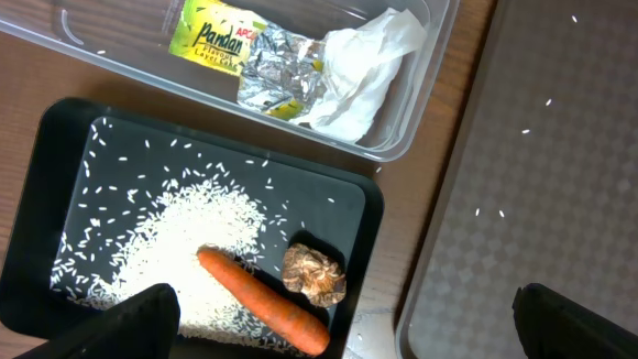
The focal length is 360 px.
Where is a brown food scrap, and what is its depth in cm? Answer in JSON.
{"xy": [314, 274], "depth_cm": 30.4}
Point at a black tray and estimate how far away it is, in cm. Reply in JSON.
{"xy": [61, 143], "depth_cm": 28.8}
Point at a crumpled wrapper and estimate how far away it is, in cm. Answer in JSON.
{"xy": [253, 60], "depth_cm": 29.3}
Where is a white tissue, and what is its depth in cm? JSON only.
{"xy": [363, 67], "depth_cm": 28.5}
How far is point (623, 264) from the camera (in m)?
0.342
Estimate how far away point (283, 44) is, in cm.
28.9
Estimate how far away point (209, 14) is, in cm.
30.2
